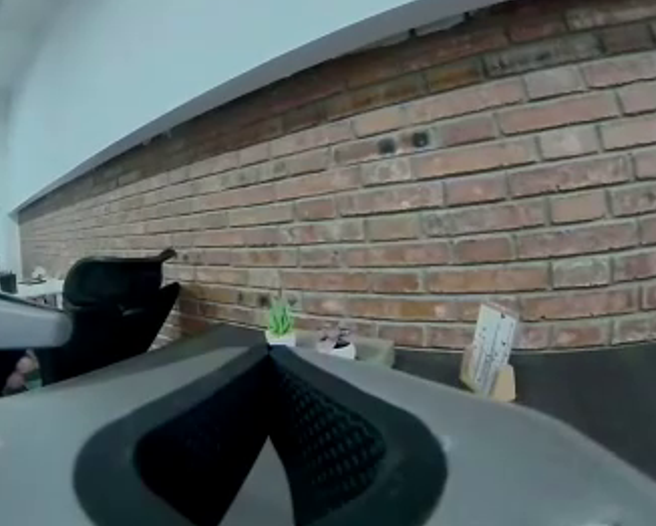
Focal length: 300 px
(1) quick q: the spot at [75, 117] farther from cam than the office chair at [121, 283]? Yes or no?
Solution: Yes.
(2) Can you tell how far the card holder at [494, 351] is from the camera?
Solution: 18.4 inches.
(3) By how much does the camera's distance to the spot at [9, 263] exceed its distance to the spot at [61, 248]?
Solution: 31.3 inches.
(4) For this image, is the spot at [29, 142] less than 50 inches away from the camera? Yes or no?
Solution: No.
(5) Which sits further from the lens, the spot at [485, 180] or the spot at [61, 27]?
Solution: The spot at [61, 27].
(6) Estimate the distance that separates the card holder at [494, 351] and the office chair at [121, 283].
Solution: 32.6 inches.
